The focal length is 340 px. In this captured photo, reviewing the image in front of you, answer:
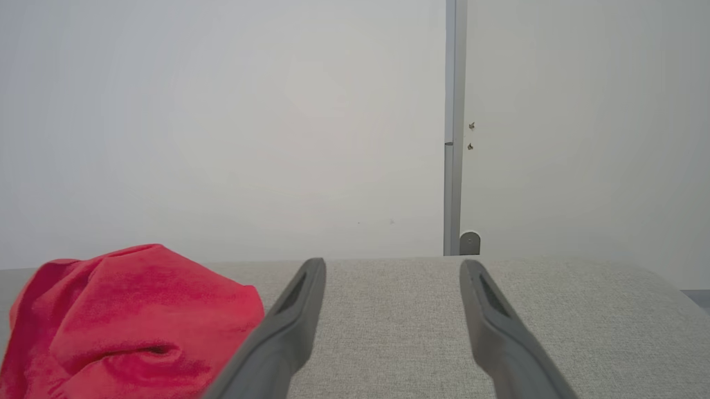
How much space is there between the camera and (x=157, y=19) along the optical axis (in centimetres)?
58.4

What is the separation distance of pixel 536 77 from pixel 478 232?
0.331 metres

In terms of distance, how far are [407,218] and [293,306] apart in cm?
58.7

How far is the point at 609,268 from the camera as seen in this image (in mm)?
392

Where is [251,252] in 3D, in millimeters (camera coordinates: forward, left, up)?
(738, 216, -113)

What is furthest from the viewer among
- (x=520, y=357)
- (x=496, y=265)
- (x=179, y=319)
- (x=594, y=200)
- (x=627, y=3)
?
(x=594, y=200)

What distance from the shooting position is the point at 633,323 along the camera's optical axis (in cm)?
29.9

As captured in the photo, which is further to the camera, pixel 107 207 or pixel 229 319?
pixel 107 207

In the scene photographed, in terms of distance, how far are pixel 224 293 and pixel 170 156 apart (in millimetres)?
488

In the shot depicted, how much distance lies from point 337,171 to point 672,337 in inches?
20.62

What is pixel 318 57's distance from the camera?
0.577m

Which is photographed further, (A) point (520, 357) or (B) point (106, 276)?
(B) point (106, 276)

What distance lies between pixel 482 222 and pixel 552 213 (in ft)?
0.489

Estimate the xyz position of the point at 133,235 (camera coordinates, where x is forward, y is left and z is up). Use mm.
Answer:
(753, 464, -76)

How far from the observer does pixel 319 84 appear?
0.592 metres

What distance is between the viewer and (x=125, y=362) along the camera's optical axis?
0.705 feet

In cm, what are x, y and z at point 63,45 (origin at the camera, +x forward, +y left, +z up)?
(61.6, 49.7, 26.2)

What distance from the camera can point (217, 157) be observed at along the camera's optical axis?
664 mm

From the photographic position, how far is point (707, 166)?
614mm

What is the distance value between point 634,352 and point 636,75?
21.62 inches

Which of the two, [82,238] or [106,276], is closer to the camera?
[106,276]

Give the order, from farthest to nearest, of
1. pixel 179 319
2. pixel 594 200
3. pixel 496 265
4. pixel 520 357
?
pixel 594 200, pixel 496 265, pixel 179 319, pixel 520 357

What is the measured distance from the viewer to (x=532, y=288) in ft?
1.188
